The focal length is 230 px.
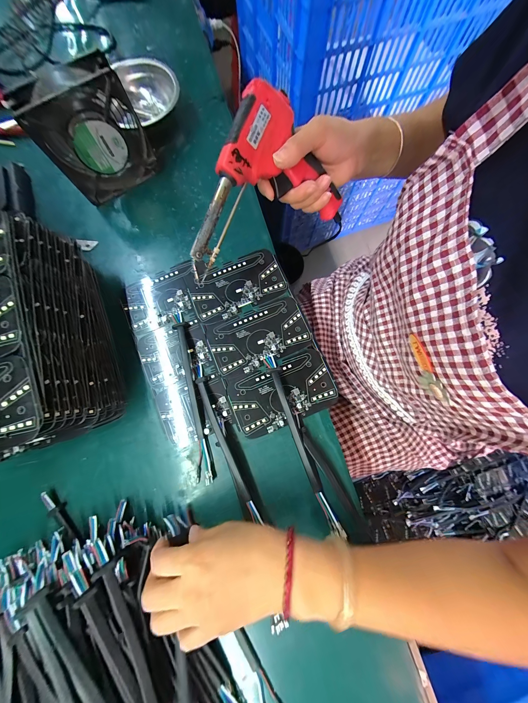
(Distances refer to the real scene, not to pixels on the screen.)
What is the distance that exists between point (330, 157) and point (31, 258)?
0.335 meters

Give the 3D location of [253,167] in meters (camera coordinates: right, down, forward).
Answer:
(-0.011, -0.184, 0.234)

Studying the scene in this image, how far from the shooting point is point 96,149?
298mm

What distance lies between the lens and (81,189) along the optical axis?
1.066 ft

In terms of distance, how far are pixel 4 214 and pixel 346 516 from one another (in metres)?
0.489

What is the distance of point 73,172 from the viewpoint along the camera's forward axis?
31.2 cm

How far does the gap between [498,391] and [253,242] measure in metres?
0.313

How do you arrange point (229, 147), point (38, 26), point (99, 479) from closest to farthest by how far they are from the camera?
point (229, 147)
point (99, 479)
point (38, 26)

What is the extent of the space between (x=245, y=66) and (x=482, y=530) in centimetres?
155.1

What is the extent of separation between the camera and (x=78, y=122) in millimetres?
274

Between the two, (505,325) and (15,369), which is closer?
(505,325)

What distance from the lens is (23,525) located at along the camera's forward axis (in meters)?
0.284

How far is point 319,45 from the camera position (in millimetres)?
464

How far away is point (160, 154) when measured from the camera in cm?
35.4

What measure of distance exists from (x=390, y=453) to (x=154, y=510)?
34.3 cm

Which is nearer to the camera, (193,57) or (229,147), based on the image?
(229,147)

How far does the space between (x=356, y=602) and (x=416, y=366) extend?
0.211m

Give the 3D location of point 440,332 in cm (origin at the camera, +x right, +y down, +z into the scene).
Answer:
(15.1, -1.6, 19.9)

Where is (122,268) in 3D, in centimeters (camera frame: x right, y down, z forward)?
(-20.7, -12.0, 33.9)

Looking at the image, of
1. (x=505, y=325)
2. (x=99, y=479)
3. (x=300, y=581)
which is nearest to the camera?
(x=505, y=325)

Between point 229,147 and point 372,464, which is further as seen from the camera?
point 372,464

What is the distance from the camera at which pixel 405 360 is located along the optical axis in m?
0.261

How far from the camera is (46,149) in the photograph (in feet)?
0.899
